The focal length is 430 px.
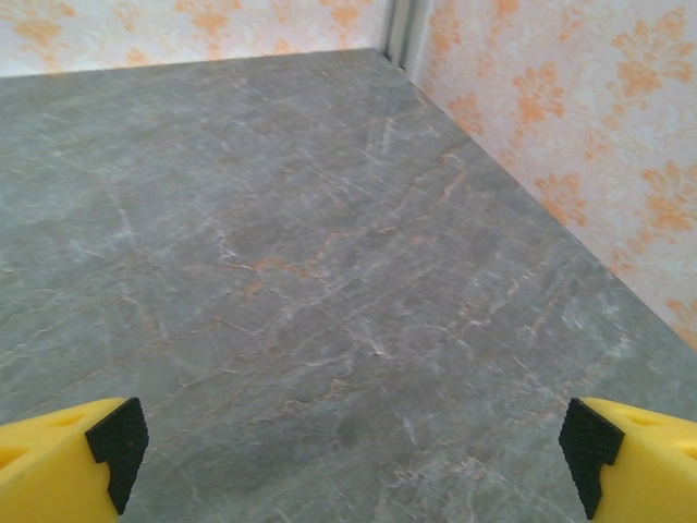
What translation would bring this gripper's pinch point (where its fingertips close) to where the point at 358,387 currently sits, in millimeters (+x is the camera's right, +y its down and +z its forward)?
(2, 25, 106)

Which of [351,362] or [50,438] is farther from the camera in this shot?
[351,362]

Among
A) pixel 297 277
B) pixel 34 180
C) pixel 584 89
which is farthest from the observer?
pixel 584 89

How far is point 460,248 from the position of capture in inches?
10.63

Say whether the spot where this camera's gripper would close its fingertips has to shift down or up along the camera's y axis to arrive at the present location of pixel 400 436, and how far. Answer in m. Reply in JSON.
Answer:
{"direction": "down", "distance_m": 0.043}

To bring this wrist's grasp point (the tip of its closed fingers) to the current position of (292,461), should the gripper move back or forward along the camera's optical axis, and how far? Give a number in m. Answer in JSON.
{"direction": "forward", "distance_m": 0.081}

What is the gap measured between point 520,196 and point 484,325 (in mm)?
128

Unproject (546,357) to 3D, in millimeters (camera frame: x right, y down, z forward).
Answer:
(101, 52, 222)

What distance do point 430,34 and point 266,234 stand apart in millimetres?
341

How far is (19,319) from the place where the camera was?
201 mm

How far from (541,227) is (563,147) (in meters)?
0.097

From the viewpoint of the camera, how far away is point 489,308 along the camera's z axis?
0.786ft

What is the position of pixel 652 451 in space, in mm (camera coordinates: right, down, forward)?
(48, 31, 68)

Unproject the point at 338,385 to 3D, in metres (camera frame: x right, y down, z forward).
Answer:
(-0.007, 0.059, 0.198)

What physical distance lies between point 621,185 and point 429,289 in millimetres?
181

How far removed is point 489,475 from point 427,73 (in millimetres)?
436

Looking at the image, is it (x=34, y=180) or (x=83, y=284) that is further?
(x=34, y=180)

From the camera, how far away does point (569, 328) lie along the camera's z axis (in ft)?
0.779

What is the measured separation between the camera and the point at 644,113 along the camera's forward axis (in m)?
0.284

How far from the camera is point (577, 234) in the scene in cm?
35.5

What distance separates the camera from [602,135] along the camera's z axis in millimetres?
314

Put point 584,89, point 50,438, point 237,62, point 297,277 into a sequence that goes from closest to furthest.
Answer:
point 50,438, point 297,277, point 584,89, point 237,62

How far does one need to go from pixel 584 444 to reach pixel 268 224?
0.694 ft

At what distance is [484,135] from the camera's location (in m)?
0.429

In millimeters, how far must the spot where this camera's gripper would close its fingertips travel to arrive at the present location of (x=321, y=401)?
104

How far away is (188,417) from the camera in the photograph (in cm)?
18.1

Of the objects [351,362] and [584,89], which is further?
[584,89]
